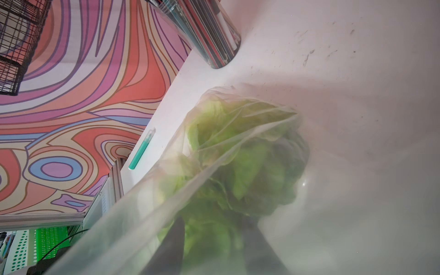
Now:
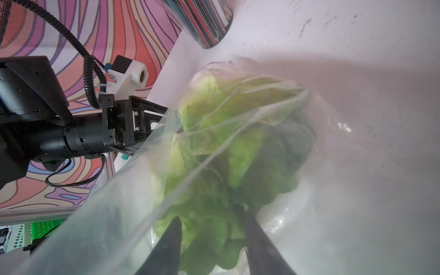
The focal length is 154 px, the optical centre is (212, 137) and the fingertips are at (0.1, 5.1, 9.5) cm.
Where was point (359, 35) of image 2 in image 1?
[358, 69]
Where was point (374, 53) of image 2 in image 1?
[371, 85]
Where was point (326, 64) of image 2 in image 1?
[328, 92]
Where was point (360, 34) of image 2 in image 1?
[359, 68]
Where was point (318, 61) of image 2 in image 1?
[320, 89]
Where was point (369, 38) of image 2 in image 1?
[367, 72]
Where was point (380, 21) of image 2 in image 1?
[377, 58]
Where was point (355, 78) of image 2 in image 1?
[354, 107]
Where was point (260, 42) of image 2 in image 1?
[266, 67]
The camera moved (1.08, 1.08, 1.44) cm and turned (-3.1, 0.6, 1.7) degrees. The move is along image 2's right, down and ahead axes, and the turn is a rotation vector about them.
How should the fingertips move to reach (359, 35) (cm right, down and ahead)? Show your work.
Match in image 1: (358, 69)
Lens distortion: small, but non-square pixels can throw off triangulation
Depth by eye ≈ 15.9 cm
Right of the camera ≈ 15.2 cm
Down from the camera ≈ -9.8 cm
From the fingertips = (right, down, depth) − fingertips = (15.2, -9.8, 15.9) − (0.1, 5.1, 9.5) = (15.1, -14.9, 6.4) cm
Is that point where the fingertips would close? no
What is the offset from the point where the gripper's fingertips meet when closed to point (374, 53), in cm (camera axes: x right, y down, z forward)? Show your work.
Match in image 1: (371, 85)
Lens distortion: small
Without the rotation = (371, 85) rotated by (3.1, -0.6, -1.7) degrees = (369, 71)
Shift in y = 71 − 53 = 18 px
Pixels from centre = 71 − 137 = -66 px
Depth = (focal length × move down − pixels from centre × move ahead) ÷ shift = (154 × 1.08 − (-66) × 1.44) ÷ 18 = (166.32 − (-95.04)) ÷ 18 = 261.36 ÷ 18 = 14.5 cm
Right of the camera ≈ 15.3 cm
Down from the camera ≈ -7.4 cm
From the fingertips = (right, down, depth) − fingertips = (15.3, -7.4, 14.5) − (0.1, 5.1, 9.5) = (15.2, -12.5, 5.0) cm
Is that point where the fingertips would close? no
